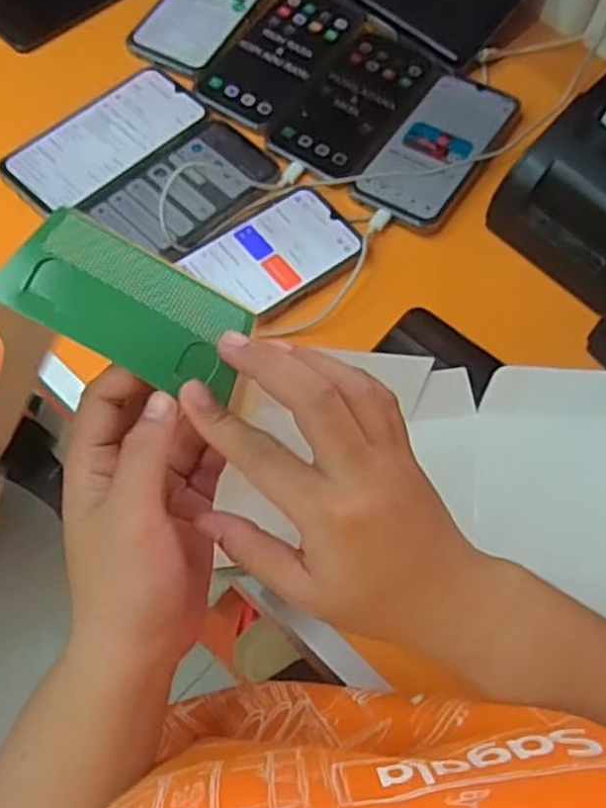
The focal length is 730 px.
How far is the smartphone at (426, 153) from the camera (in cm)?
60.8
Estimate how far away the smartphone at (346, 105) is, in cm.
62.7
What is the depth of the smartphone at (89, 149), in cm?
60.0
